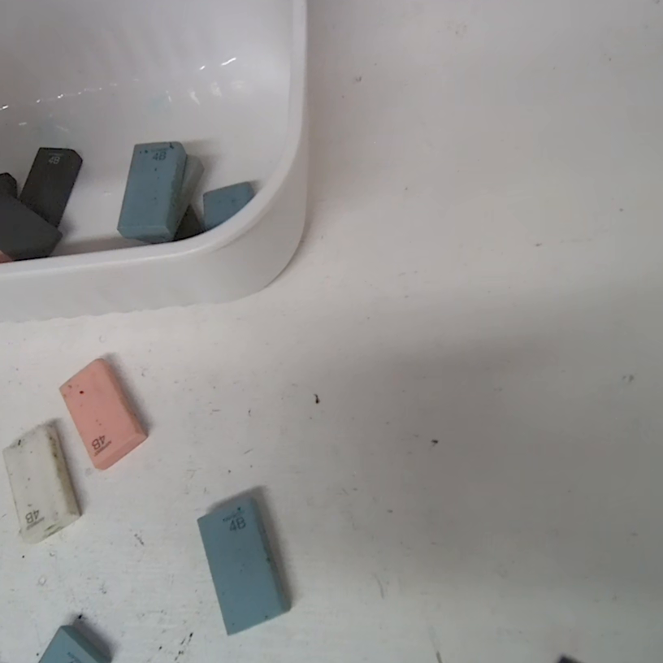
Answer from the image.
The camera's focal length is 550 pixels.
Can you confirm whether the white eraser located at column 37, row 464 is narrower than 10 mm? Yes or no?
no
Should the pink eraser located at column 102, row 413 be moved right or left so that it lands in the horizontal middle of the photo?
right
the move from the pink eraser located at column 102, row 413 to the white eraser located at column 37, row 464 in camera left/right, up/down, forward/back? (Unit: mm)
30 to the left, 22 down and 1 forward
